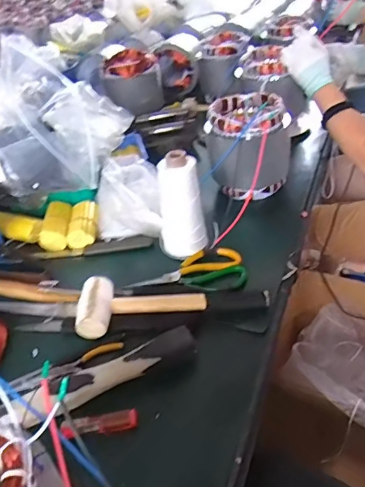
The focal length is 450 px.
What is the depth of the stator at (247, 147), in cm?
86.5
